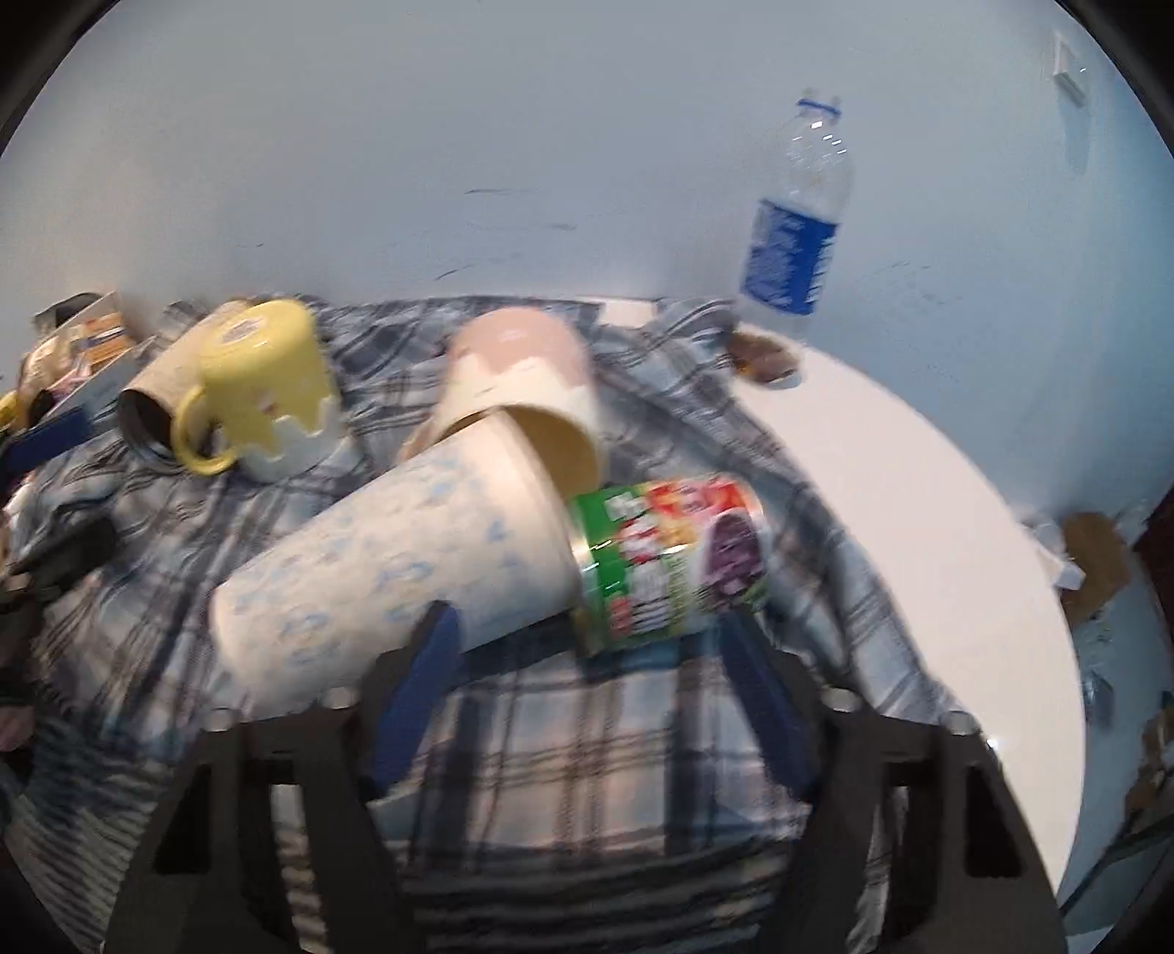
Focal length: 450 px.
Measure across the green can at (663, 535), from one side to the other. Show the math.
True size ≈ 5.8 cm
Edge pixels: (652, 481), (684, 633)
Size in the image = sqrt((684 - 652)^2 + (633 - 481)^2) = 155 px
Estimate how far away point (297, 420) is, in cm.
22.5
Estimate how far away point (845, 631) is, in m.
0.165
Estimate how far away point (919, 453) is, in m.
0.304
